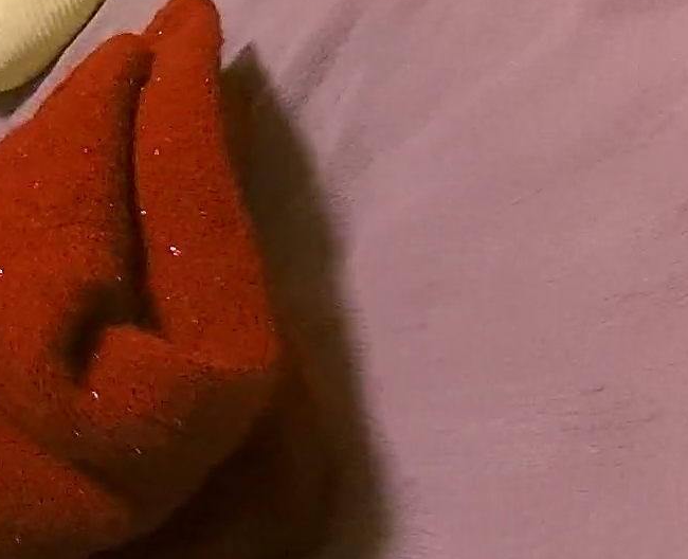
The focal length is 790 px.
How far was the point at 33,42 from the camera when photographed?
1.791 ft

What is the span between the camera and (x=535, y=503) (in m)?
0.157

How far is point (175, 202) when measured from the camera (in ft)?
0.656

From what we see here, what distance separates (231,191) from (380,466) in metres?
0.081

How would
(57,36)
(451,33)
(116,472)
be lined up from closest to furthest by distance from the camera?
(116,472)
(451,33)
(57,36)

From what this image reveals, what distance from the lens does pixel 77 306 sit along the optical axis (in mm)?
169

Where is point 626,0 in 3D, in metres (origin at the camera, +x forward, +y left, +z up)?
(0.220, -0.088, 0.085)

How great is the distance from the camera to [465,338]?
19.2 cm

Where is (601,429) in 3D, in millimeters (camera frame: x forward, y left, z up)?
(157, -55, -29)

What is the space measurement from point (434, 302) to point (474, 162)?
0.046 m

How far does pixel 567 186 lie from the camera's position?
0.198m

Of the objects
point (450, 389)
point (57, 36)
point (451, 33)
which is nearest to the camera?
point (450, 389)

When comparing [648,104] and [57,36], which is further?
[57,36]

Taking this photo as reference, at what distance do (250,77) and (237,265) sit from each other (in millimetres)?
175

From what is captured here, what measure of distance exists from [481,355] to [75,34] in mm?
479

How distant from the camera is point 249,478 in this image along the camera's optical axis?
7.57 inches

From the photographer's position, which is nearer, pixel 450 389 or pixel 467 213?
pixel 450 389

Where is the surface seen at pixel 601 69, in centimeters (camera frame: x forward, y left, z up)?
(21.3, -7.5, 6.0)

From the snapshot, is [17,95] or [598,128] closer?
[598,128]

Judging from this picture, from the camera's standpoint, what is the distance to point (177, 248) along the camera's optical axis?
0.620ft

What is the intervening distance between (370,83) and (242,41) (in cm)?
11.1

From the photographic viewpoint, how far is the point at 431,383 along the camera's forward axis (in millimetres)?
190

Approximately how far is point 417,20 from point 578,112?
94mm
